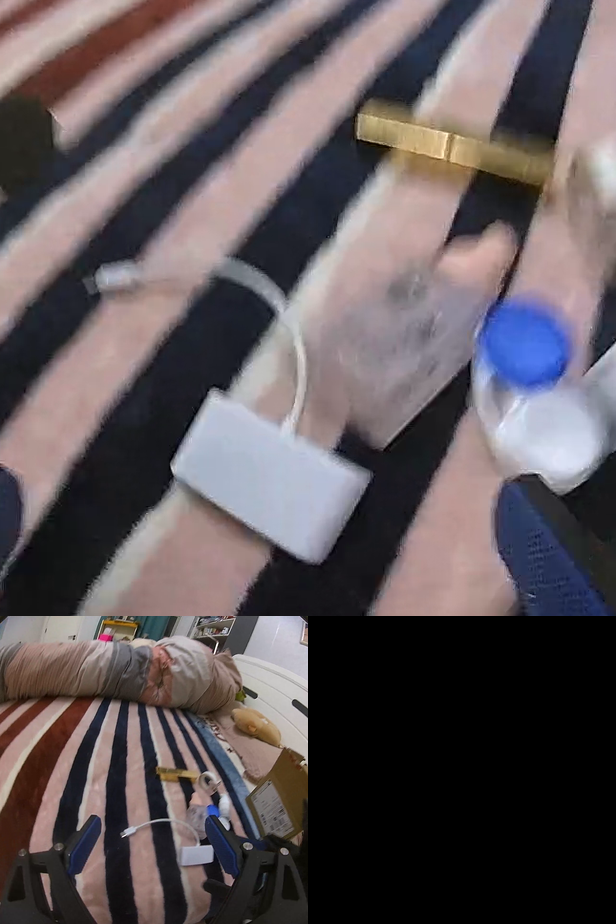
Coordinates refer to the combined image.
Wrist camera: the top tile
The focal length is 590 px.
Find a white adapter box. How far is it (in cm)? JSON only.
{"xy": [268, 487], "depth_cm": 15.3}
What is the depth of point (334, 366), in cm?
19.0
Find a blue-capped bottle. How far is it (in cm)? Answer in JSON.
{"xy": [526, 366], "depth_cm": 16.0}
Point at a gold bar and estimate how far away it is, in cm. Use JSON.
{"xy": [455, 151], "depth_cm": 22.7}
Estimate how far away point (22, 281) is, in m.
0.24
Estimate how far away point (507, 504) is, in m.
0.10
